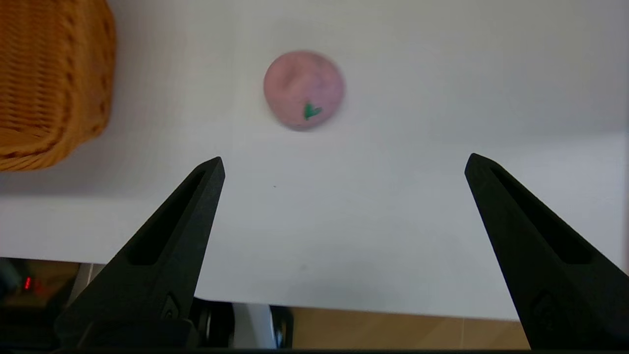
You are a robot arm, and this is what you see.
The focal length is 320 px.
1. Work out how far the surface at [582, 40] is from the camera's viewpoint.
0.315 meters.
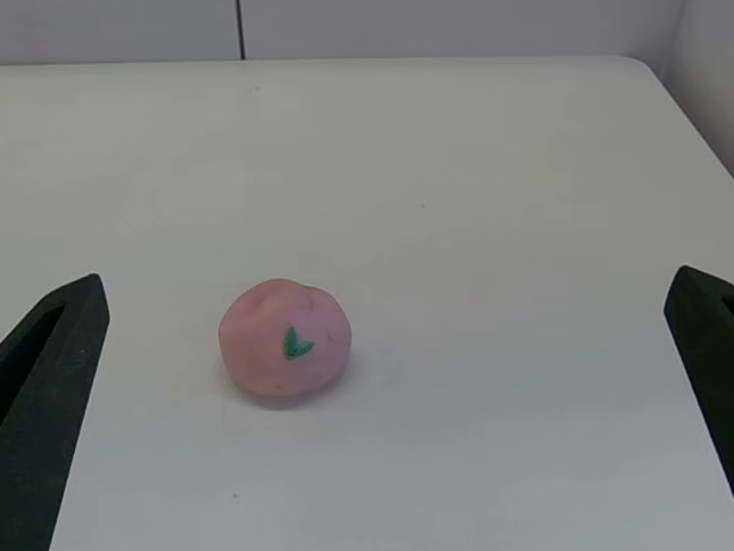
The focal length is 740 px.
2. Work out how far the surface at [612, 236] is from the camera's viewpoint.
0.460 meters.
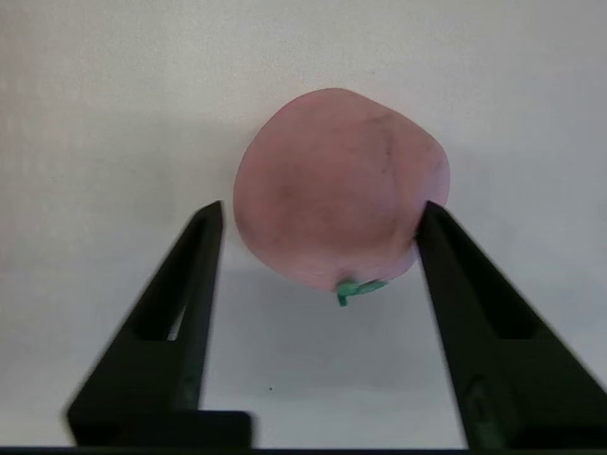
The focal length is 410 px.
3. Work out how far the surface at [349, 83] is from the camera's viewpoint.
0.164 meters.
